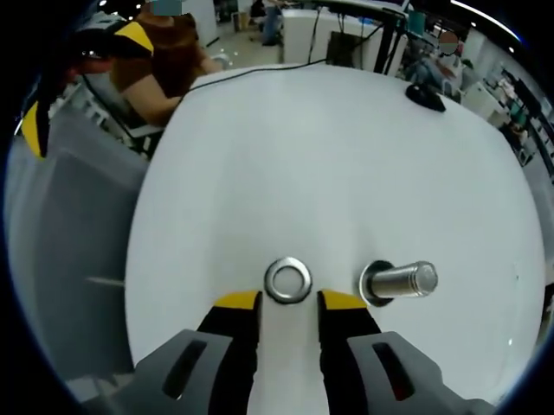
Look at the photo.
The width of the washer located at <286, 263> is 3.5 cm.
